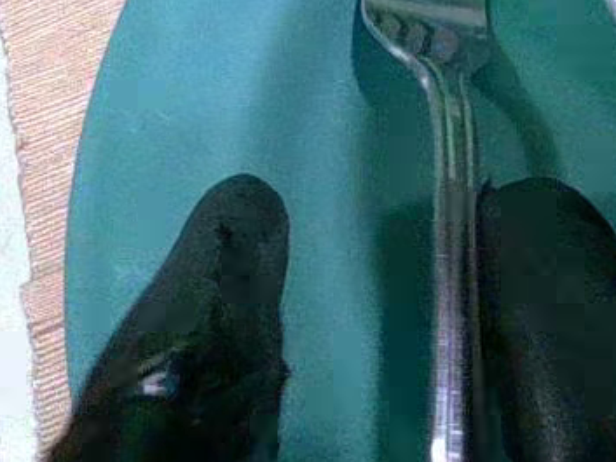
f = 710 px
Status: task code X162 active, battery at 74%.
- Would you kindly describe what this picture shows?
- A metal fork lies on a teal plate over a woven, striped mat, with two dark gripper fingers in the foreground.
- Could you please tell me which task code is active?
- X162
- Pixel (x=369, y=297) — depth?
- around 11.1 centimeters
- What's the camera depth reading for the fork at (x=447, y=166)?
- around 10.9 centimeters
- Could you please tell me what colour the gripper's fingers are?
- Black
- How far away from the viewer does the teal plate at (x=210, y=77) sit?
- around 12.1 centimeters
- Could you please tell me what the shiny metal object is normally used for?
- It is normally used for picking up food and eating it.
